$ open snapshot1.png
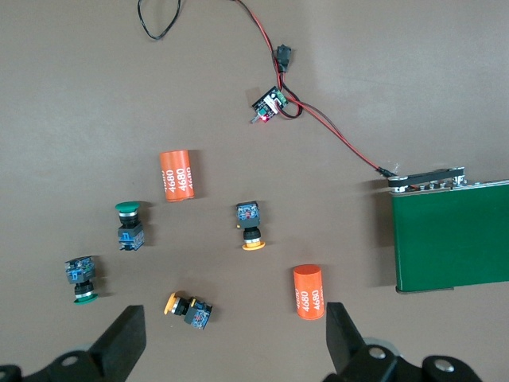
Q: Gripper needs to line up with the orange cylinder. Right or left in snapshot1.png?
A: Left.
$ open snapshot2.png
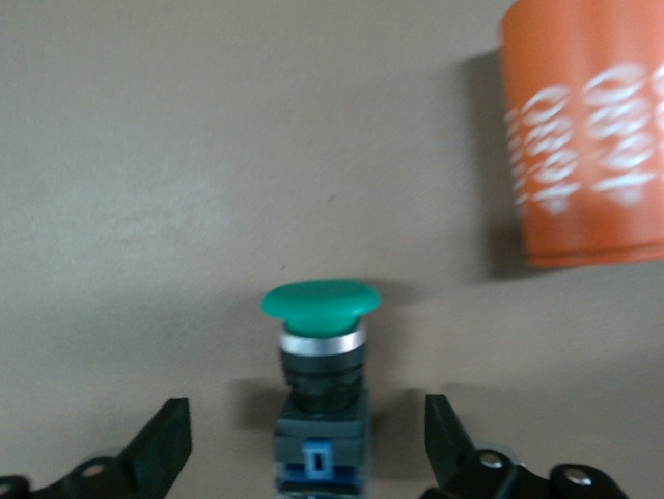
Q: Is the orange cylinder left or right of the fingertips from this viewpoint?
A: Right.
